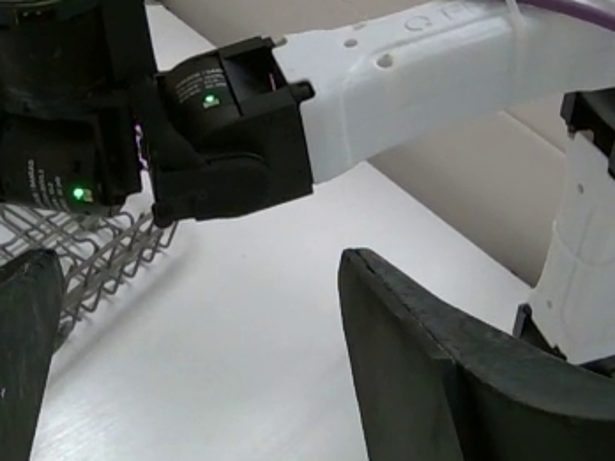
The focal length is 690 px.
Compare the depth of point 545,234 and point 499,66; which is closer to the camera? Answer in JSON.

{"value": "point 499,66"}

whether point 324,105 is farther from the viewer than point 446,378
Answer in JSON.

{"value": true}

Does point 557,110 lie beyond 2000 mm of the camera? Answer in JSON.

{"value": false}

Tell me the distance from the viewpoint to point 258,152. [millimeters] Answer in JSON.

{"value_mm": 307}

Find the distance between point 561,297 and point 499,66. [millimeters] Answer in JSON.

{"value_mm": 235}

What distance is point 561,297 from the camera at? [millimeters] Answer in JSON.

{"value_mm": 512}

